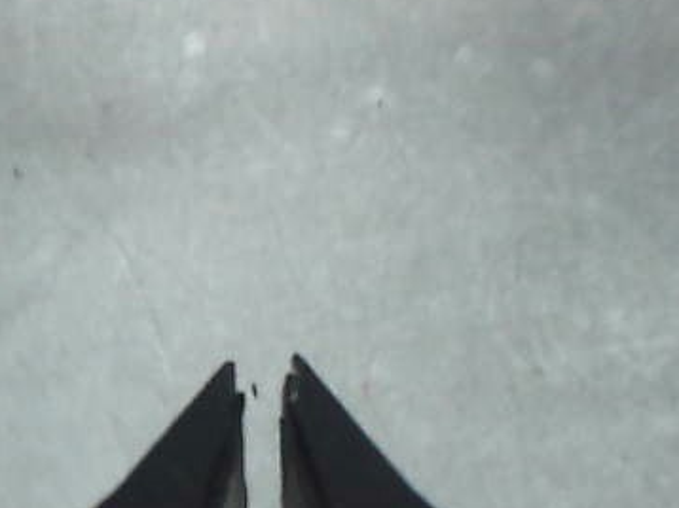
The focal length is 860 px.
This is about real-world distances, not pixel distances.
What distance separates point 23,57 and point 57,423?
5.61 inches

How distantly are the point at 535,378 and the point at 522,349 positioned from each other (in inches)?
0.48

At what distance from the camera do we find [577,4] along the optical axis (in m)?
0.37

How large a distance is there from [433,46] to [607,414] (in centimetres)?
16.5

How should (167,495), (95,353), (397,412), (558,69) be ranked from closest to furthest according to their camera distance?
(167,495) < (95,353) < (397,412) < (558,69)

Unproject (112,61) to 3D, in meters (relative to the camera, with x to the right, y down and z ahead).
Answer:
(-0.091, -0.077, 0.334)

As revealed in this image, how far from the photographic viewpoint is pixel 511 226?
362 mm

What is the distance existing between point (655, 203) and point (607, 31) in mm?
76

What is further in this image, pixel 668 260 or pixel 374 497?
pixel 668 260

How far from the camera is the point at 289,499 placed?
0.359 ft

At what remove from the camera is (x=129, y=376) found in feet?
1.08

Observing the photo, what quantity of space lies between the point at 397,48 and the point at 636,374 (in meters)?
0.17

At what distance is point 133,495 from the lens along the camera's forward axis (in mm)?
89

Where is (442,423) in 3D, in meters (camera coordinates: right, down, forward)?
(0.040, 0.066, 0.351)

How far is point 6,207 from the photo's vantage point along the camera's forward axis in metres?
0.32

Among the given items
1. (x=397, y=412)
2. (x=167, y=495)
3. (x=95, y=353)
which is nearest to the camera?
(x=167, y=495)

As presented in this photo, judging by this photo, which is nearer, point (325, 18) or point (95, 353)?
point (95, 353)

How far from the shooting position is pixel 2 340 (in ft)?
1.05

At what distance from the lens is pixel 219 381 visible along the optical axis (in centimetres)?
11.9

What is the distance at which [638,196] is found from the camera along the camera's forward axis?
374mm

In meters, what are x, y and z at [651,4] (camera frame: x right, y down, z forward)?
(0.135, -0.108, 0.381)

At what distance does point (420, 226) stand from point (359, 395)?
7.2cm

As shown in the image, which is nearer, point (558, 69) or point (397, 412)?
point (397, 412)
